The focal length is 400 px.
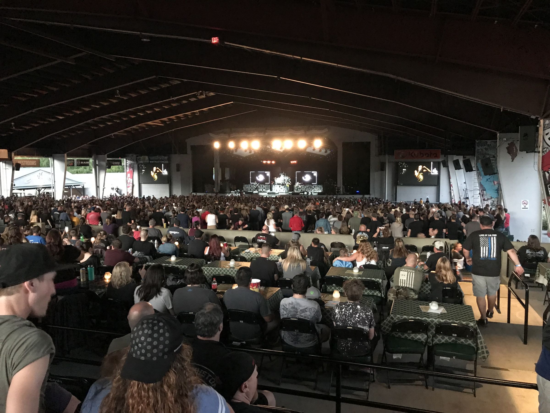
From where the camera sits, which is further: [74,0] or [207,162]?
[207,162]

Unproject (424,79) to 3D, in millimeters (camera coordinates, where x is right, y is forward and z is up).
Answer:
(2939, 7914, 2497)

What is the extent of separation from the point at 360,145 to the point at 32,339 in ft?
105

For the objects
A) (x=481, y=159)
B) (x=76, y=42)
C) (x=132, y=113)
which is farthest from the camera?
(x=132, y=113)

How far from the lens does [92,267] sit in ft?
21.6

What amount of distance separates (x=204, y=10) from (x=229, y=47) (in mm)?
3528

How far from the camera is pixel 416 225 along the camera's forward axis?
467 inches

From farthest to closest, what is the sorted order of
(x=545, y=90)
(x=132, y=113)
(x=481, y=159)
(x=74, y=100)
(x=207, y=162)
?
(x=207, y=162), (x=132, y=113), (x=74, y=100), (x=481, y=159), (x=545, y=90)

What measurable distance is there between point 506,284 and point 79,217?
1348 centimetres

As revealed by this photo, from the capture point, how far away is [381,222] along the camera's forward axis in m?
12.6

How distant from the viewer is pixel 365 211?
1470 cm

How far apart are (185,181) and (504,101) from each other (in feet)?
101

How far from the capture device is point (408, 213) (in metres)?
14.4

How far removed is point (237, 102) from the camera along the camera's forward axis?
74.0 ft

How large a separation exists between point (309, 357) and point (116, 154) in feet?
114

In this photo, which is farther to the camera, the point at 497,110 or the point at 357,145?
the point at 357,145

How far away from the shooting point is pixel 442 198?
2934 cm

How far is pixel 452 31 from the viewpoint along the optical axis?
691 cm

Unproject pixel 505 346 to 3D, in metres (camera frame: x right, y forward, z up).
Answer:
(3.30, 5.74, -2.00)

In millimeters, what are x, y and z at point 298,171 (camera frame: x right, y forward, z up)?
(2188, 38125, 3276)

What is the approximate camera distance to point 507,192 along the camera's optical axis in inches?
521

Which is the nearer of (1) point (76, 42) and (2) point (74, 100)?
(1) point (76, 42)

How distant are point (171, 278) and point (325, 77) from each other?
7.20 m
